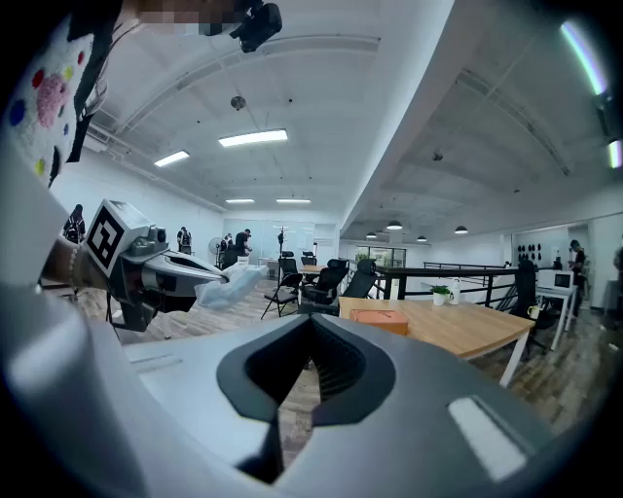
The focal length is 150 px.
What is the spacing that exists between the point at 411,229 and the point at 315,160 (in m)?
4.852

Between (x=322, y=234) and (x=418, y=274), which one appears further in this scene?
(x=322, y=234)

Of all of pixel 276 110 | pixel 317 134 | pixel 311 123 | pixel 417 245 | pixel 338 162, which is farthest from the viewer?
pixel 417 245

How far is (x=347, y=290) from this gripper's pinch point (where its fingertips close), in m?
1.701

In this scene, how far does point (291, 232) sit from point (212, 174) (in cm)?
370.7

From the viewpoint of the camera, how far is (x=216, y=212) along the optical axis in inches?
234.60

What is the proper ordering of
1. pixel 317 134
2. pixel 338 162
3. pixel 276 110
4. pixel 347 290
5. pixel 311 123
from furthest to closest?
pixel 338 162 → pixel 317 134 → pixel 311 123 → pixel 276 110 → pixel 347 290

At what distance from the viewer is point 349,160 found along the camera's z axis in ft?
11.763

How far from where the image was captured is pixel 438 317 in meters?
0.689

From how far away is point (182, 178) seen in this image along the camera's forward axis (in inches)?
155.96

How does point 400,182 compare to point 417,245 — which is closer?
point 400,182

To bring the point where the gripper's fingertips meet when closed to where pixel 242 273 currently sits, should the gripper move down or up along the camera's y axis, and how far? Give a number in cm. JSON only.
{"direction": "up", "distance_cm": 2.0}

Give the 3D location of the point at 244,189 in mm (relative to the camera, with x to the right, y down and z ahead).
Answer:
(-2831, -2296, 5651)

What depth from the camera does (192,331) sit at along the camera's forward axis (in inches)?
55.37

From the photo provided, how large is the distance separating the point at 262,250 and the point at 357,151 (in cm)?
474.7

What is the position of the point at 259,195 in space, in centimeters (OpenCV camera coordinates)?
(-224.4, -203.3, 587.8)

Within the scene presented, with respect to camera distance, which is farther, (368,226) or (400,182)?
(368,226)

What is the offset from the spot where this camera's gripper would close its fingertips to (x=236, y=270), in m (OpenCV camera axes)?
(-0.083, -0.021, 0.054)

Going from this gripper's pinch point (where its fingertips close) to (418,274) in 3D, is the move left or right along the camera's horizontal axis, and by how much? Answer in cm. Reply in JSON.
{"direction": "right", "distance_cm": 102.4}

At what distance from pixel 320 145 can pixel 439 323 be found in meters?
3.807

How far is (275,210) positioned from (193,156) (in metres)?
3.514

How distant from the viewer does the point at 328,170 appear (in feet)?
13.818

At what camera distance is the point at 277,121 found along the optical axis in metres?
2.424

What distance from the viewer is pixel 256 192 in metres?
5.859

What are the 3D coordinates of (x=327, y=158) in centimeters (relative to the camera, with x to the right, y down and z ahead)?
(40.2, -230.3, 361.4)

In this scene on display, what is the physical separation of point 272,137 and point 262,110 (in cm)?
93.6

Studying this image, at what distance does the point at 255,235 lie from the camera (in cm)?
580.7
